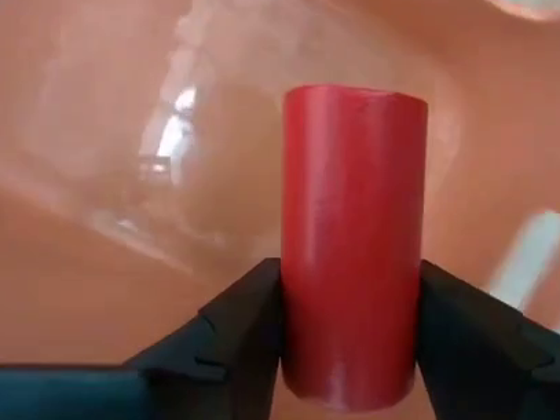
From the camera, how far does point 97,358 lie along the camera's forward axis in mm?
110

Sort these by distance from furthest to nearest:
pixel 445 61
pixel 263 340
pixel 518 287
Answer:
pixel 518 287 → pixel 445 61 → pixel 263 340

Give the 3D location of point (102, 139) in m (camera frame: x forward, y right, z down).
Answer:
(0.159, -0.062, -0.025)

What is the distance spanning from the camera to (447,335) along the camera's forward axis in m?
0.08

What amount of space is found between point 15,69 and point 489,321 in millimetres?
159

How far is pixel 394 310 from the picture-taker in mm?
83

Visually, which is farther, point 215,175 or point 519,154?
point 215,175

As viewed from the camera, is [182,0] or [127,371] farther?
[182,0]

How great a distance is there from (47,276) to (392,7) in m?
0.14

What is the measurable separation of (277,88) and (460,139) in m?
0.07

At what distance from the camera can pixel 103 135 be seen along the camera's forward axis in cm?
15.9

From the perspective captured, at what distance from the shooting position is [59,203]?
0.16 metres

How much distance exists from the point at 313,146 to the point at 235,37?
92 millimetres

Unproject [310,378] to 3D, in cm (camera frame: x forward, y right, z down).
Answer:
(8.7, 0.6, 3.3)

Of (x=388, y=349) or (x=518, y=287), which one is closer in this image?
(x=388, y=349)

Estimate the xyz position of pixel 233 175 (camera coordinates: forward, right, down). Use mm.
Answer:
(167, -17, -13)

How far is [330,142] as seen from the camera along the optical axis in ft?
0.26

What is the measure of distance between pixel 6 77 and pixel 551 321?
181mm

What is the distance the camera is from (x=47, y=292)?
12.1 cm

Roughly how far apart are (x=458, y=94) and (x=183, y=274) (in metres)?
0.12

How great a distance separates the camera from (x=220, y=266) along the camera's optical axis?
0.17 m

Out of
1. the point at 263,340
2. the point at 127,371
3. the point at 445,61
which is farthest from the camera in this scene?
the point at 445,61

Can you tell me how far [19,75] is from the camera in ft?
0.50
